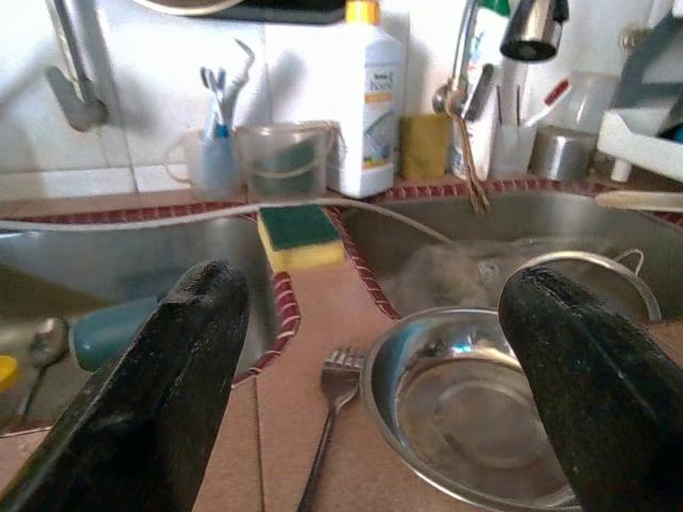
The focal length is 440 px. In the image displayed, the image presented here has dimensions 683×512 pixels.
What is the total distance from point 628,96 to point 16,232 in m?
0.829

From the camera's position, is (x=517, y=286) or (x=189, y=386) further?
(x=517, y=286)

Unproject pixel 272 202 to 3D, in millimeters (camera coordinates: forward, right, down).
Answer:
(514, -88, -59)

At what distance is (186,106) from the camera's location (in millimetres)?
552

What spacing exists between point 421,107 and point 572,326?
597 mm

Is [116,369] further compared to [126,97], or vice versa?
[126,97]

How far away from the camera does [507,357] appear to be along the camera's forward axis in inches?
11.14

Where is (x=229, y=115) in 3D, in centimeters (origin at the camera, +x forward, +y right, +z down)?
(51.6, -14.0, -16.3)

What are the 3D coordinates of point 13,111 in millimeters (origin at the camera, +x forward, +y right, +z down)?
(510, -396, -167)

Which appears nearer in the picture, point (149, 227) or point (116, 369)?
point (116, 369)

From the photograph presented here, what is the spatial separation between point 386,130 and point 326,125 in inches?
3.17

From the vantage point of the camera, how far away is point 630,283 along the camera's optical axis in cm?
51.1

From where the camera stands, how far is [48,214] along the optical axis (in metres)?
0.517

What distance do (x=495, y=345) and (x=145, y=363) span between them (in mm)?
262

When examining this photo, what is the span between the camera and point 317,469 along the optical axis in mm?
212

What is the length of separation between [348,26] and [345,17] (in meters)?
0.052

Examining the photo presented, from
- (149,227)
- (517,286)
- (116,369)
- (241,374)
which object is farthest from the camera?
(149,227)

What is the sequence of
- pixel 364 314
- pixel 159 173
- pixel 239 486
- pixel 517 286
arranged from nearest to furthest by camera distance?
pixel 517 286
pixel 239 486
pixel 364 314
pixel 159 173

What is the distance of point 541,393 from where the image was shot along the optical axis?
8.4 cm

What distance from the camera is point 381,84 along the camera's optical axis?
509mm

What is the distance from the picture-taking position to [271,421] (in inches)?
9.39

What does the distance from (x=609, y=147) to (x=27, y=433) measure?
0.714m

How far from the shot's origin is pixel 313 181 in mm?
518
